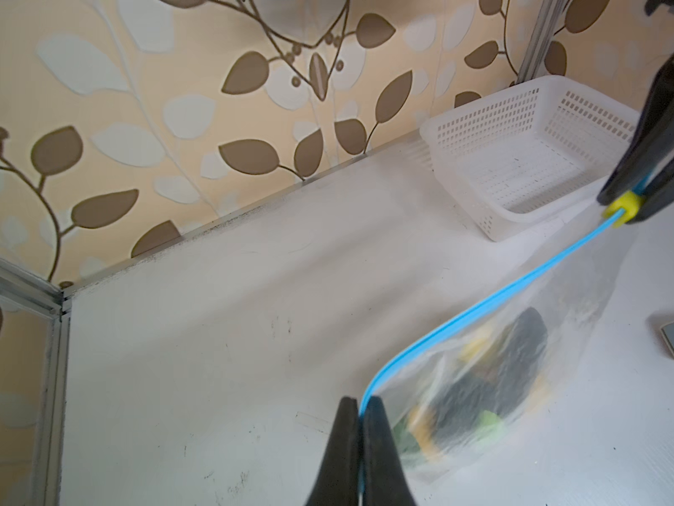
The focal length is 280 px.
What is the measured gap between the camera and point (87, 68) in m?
0.394

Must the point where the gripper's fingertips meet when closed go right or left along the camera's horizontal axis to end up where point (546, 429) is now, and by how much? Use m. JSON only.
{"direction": "right", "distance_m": 0.247}

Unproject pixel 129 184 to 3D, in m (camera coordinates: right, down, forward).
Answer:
(-0.349, -0.109, 0.508)

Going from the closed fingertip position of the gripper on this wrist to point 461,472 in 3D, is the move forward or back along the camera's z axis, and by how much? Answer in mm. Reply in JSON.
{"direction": "forward", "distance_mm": 219}

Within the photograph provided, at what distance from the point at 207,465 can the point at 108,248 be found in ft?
1.385

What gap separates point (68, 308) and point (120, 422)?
0.867ft

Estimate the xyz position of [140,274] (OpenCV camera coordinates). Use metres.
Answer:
(-0.358, 0.037, 0.550)

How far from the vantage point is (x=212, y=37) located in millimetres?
423

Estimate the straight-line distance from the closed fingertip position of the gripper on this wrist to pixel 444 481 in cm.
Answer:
31.4

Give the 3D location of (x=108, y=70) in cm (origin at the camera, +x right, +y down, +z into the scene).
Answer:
(-30.2, -22.8, 40.2)

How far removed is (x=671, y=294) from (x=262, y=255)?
0.654 meters

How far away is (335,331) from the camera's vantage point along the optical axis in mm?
430

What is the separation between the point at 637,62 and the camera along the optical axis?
53.6 centimetres

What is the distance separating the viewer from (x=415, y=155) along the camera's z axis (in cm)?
62.4

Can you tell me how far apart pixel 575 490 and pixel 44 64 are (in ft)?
2.547

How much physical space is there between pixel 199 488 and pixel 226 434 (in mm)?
55

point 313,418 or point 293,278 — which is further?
point 293,278

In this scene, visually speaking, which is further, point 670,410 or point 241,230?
point 241,230

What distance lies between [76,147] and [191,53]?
21.1 centimetres

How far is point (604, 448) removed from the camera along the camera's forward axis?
299mm

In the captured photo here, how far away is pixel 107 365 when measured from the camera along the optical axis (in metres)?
0.459

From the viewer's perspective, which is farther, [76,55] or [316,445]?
[76,55]

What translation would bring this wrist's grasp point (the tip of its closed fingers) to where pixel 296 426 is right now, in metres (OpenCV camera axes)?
(-0.058, 0.159, 0.275)

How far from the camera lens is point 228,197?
60.3cm

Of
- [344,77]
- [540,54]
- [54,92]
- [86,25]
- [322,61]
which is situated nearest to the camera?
[86,25]

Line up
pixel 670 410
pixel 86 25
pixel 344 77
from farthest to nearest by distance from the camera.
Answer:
pixel 344 77
pixel 86 25
pixel 670 410

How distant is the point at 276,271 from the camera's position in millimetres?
508
